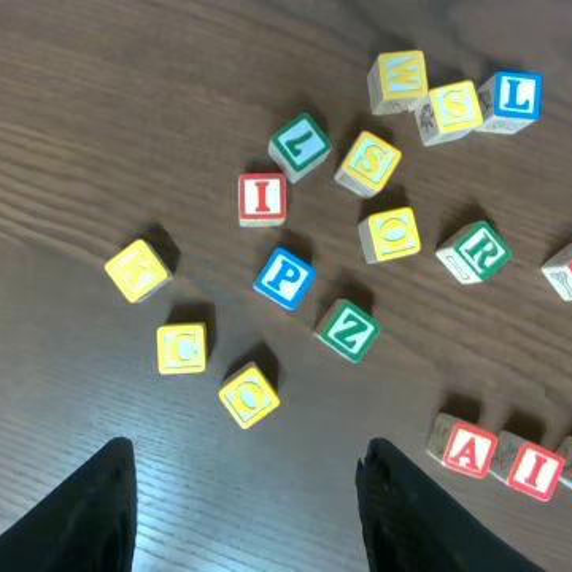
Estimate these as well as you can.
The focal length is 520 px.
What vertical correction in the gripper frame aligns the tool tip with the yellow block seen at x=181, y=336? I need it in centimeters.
Down by 10.0 centimeters.
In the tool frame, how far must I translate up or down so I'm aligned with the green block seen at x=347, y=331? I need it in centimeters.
Down by 9.9 centimeters.
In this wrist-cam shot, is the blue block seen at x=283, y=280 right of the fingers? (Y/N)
Y.
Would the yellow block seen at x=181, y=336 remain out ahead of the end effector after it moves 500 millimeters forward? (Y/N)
N.
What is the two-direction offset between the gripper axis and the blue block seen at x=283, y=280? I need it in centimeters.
Right by 2.6 centimeters, down by 6.9 centimeters.
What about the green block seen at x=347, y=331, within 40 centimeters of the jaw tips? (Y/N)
Y.
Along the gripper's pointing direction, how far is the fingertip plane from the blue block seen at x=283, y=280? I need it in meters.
0.227 meters.
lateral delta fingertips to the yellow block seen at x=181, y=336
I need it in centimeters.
Left by 3.9 centimeters.
